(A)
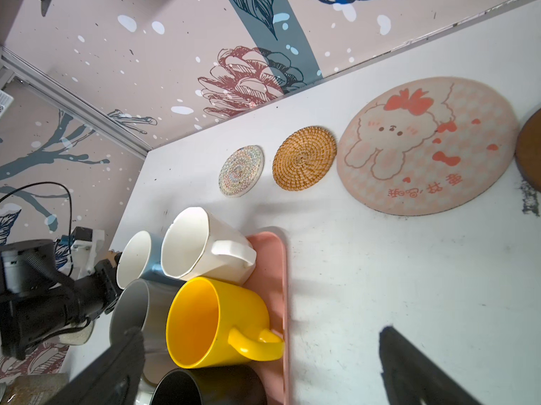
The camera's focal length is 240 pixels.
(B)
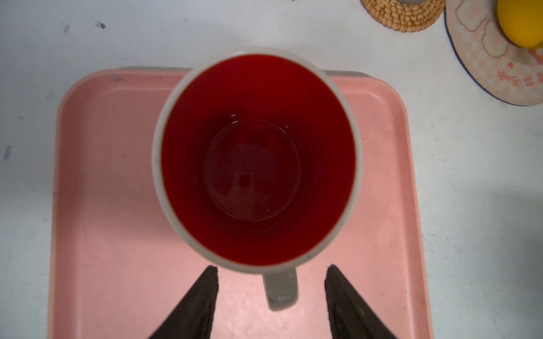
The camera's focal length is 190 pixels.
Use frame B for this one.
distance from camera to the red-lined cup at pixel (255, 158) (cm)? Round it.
15
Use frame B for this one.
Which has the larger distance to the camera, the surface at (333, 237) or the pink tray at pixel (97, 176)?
pink tray at pixel (97, 176)
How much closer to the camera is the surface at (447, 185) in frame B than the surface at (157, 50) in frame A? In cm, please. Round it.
30
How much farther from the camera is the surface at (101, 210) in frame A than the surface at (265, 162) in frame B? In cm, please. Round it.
55
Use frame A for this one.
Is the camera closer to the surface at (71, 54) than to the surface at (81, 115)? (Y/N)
Y
